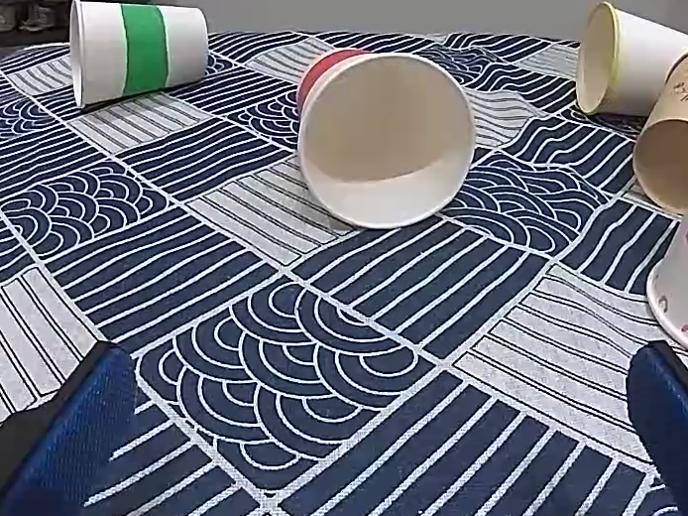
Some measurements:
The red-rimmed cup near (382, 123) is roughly 7.4 centimeters across.
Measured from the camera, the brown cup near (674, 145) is 26.0 centimeters away.
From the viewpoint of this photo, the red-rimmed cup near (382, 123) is 26.0 centimeters away.
